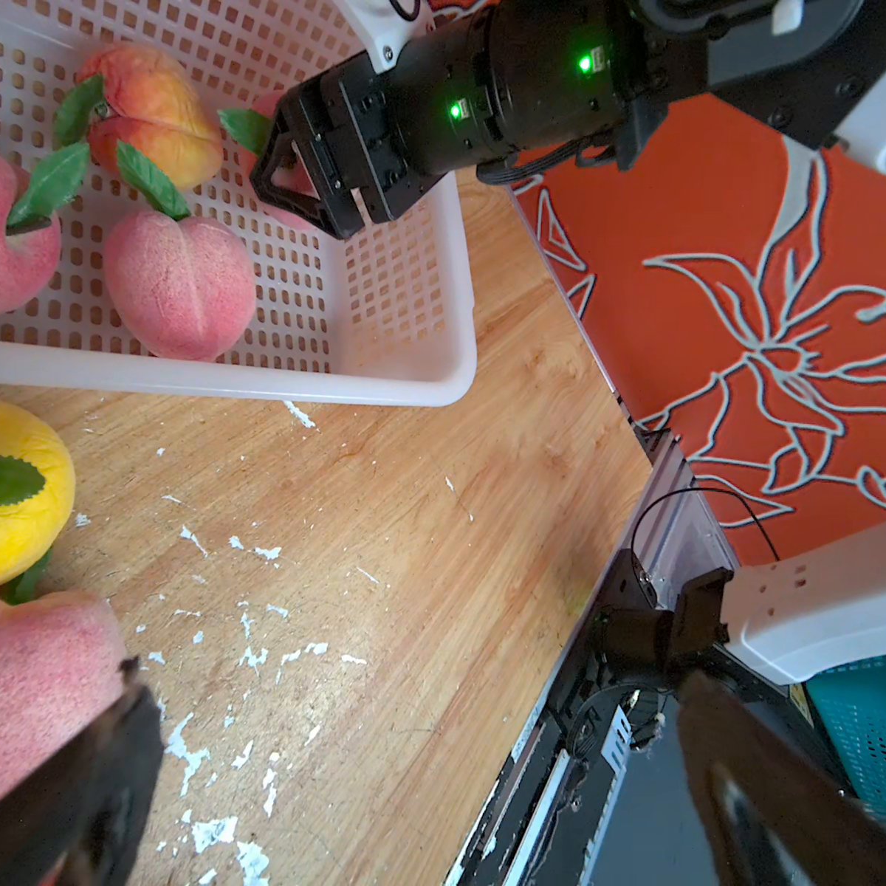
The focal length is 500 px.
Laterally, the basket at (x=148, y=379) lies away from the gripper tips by 9.7 cm left.
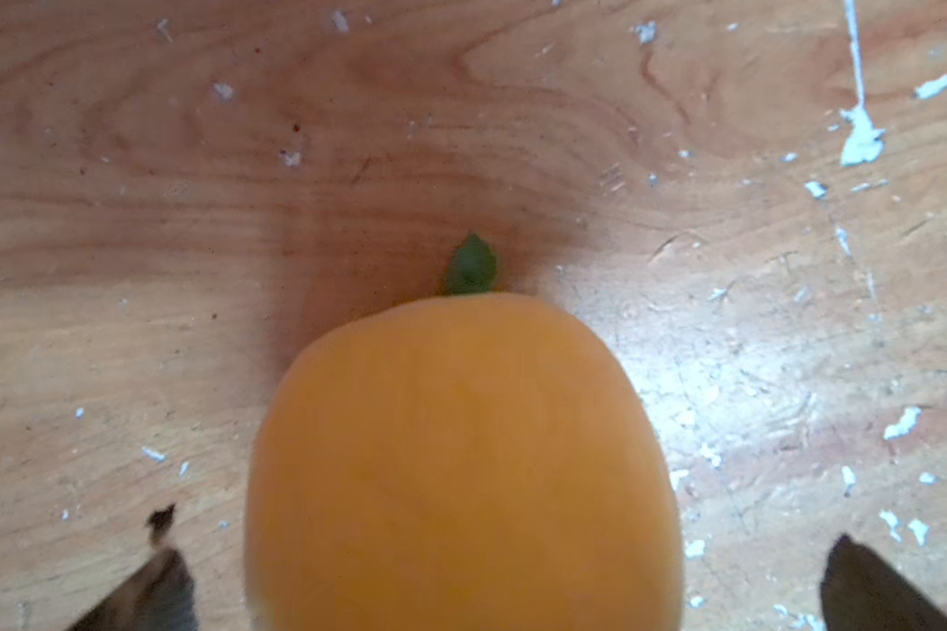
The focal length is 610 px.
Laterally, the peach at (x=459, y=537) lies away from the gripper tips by 0.4 cm left.
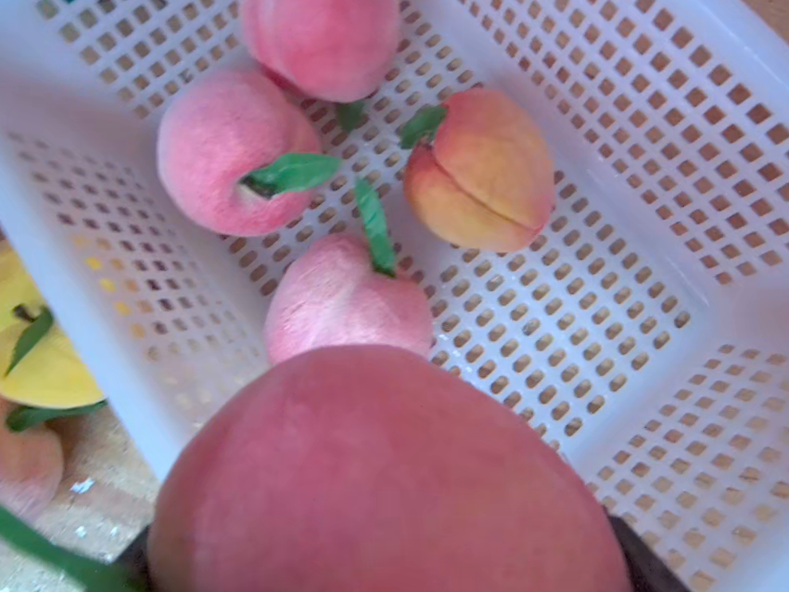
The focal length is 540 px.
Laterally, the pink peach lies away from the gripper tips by 0.1 cm left.
